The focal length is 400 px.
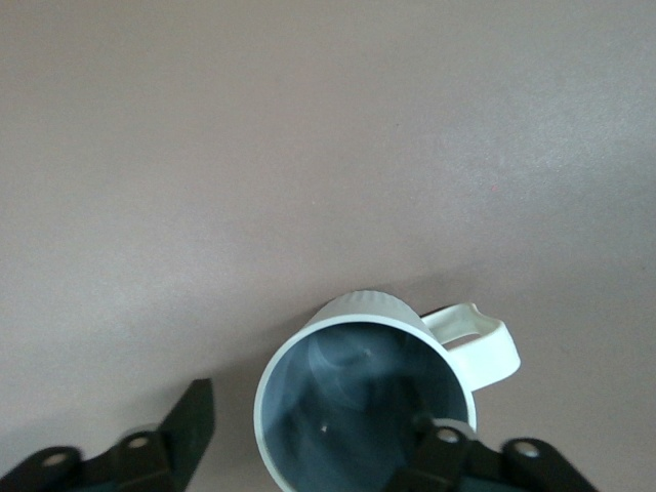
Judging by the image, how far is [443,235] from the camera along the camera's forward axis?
0.235m

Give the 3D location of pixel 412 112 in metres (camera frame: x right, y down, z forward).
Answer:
(0.049, -0.081, 0.236)

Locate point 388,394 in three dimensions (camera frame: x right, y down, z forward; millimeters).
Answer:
(30, 76, 206)

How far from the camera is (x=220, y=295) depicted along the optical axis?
24.9 centimetres

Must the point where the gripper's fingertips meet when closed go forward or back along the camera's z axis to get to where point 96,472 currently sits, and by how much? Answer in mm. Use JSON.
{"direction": "back", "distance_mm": 60}

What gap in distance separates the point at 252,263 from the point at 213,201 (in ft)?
0.152

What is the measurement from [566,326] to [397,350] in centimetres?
10.2

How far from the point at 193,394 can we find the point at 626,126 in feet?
0.859

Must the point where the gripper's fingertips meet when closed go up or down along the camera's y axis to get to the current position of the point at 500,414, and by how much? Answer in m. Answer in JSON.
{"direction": "down", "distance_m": 0.039}

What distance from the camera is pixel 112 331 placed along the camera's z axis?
257mm

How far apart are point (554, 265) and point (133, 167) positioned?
0.265m

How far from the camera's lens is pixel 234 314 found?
0.814 feet

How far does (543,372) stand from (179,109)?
0.896ft

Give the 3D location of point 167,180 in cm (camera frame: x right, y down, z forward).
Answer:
(-10.4, -4.2, 25.1)

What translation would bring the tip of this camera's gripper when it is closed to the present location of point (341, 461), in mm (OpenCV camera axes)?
(15, 30, 1)

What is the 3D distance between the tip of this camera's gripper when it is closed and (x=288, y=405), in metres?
0.015

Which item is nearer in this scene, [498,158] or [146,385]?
[498,158]

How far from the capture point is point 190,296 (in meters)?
0.251

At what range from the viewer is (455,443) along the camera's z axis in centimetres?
10.6

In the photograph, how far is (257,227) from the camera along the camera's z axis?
0.807 feet

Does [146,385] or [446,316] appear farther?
[146,385]

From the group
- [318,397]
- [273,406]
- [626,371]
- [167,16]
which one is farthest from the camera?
[167,16]

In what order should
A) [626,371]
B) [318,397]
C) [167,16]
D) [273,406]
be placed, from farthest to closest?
[167,16] > [626,371] > [318,397] > [273,406]

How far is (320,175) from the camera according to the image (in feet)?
0.797

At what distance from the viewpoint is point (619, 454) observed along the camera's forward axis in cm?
22.6

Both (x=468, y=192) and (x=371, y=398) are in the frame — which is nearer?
(x=371, y=398)

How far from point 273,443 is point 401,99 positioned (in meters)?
0.195
